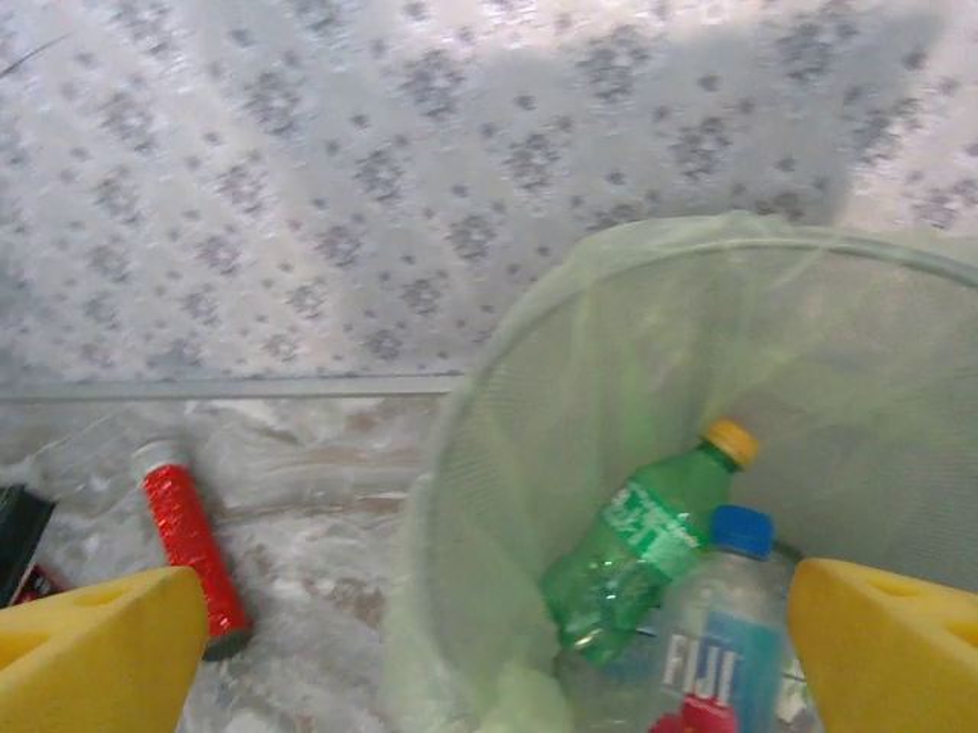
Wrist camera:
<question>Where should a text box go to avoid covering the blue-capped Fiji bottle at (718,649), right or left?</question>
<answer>Left</answer>
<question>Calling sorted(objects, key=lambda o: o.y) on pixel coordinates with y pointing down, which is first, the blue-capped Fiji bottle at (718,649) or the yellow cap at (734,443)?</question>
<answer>The yellow cap</answer>
